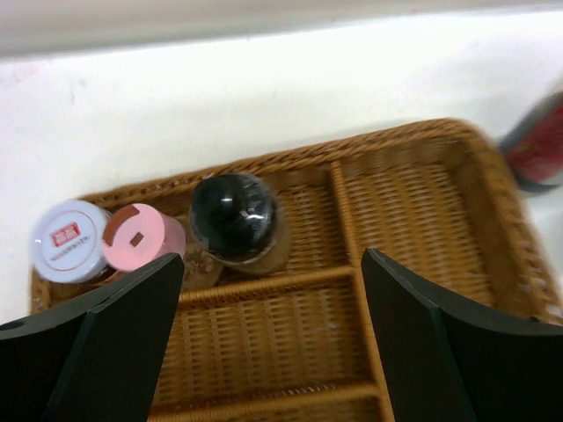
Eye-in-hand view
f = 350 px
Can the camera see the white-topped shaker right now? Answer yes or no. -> Yes
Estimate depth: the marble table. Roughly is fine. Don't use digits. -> Not in this picture
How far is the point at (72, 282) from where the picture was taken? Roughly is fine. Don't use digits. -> Ten inches
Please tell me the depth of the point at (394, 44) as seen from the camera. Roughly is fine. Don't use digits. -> Fifteen inches
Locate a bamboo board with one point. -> Not in frame
